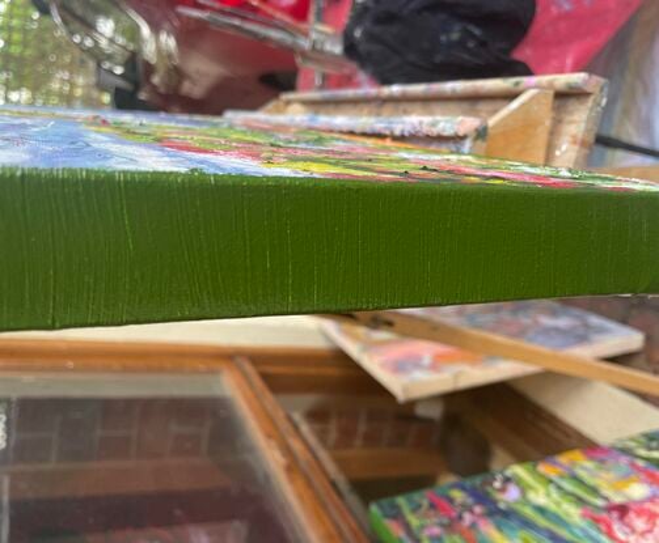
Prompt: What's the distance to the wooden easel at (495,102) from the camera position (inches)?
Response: It's 46.0 inches away.

